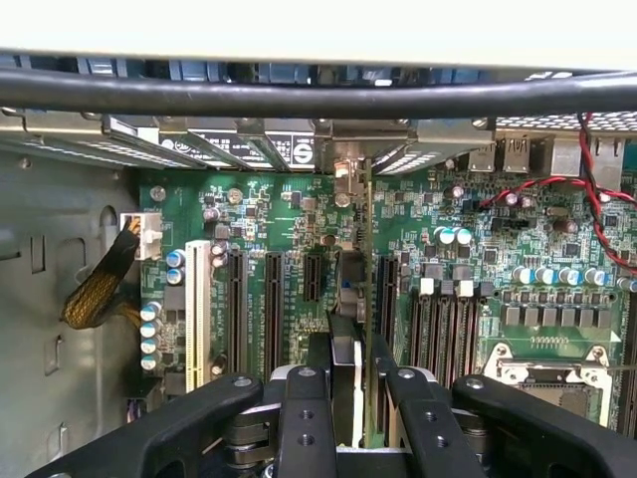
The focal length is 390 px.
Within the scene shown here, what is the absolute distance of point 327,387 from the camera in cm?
10.5

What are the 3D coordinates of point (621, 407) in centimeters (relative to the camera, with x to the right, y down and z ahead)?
(17.5, 9.5, 22.4)

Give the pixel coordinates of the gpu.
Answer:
[366, 299]

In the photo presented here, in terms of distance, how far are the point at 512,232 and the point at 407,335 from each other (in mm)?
81

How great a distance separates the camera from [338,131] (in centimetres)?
10.4

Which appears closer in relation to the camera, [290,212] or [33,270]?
[33,270]

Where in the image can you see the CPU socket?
(541, 364)

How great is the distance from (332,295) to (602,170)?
0.14 meters

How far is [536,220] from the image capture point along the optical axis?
214 mm

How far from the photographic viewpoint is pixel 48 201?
15.2cm

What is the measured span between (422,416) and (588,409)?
0.20 meters

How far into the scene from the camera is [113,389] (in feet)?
0.68

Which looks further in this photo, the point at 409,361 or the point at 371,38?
the point at 409,361

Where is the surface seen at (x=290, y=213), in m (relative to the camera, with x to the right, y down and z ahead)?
(-0.015, -0.016, 0.214)

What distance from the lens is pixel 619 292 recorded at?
21.8 centimetres

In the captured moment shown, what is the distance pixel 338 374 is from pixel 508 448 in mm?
51

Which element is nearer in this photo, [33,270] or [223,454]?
[223,454]

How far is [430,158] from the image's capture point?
133 mm

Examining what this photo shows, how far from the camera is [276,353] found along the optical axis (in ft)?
0.71
